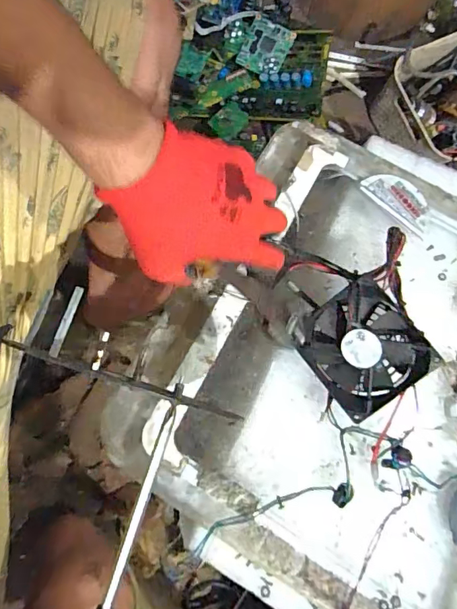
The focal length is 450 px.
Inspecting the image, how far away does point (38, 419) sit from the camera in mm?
690

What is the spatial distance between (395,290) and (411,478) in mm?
161

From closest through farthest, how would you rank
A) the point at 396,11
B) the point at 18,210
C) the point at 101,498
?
the point at 18,210 < the point at 101,498 < the point at 396,11

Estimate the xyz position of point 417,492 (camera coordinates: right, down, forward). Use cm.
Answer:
(15.9, 14.8, 43.9)

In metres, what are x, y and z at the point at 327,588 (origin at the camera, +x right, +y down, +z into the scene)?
(0.076, 0.213, 0.423)

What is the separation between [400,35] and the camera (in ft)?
2.766

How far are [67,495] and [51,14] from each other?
24.75 inches

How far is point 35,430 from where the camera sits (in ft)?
2.276

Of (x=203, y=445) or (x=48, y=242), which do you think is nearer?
(x=48, y=242)

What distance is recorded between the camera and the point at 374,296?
0.423 meters

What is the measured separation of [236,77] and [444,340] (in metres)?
0.599

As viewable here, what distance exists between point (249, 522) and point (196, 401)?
10.2 cm

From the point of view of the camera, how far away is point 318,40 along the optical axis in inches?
30.11

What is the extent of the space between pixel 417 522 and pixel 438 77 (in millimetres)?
663

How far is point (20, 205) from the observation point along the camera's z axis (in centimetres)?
35.2

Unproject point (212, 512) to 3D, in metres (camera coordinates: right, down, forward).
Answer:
(-0.017, 0.163, 0.428)

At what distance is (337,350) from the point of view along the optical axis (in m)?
0.419

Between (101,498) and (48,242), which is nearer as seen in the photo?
(48,242)

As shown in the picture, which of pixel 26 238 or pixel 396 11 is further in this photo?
pixel 396 11

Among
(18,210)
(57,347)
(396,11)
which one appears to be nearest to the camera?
(57,347)

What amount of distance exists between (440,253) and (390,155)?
12.5 centimetres

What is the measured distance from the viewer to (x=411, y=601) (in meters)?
0.430

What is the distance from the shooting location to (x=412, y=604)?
43.1 centimetres
